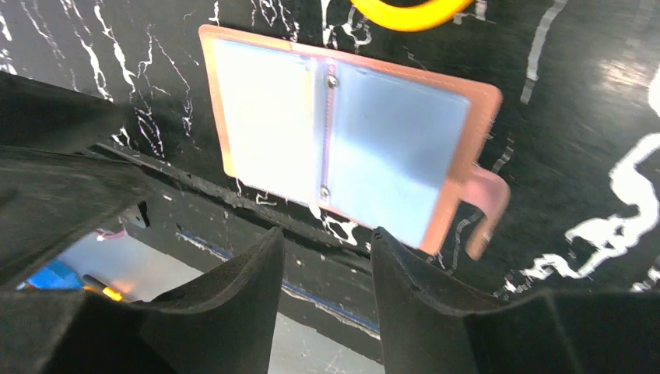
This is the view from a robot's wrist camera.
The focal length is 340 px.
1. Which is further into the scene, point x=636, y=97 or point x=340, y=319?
Point x=340, y=319.
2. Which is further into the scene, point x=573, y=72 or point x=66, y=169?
Point x=573, y=72.
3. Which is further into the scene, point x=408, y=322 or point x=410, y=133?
Point x=410, y=133.
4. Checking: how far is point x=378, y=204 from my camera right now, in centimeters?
19.7 centimetres.
